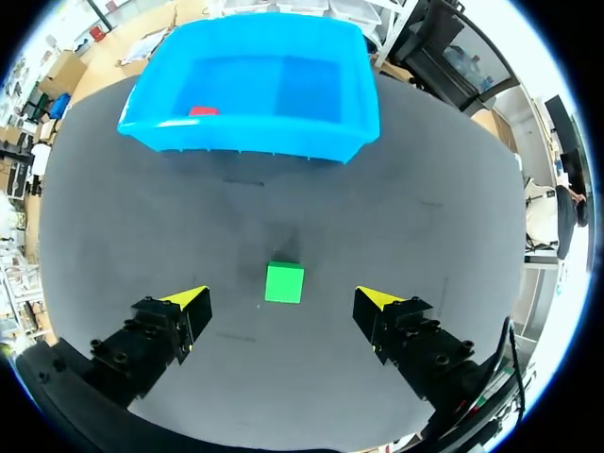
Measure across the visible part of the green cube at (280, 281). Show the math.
Actual span ≈ 2.9 cm
Opposite edges: (265, 280), (302, 284)
Span in the image = √((302 - 265)² + (284 - 280)²) = 37 px
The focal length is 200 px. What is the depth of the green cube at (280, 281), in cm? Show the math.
Depth = focal length × actual span / span in the image = 200 × 2.9 / 37 = 15.7 cm
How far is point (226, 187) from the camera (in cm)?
18.2
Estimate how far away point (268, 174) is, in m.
0.185
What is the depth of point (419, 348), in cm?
4.9
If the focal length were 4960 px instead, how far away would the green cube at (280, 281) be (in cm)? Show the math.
Depth = focal length × actual span / span in the image = 4960 × 2.9 / 37 = 388.8 cm
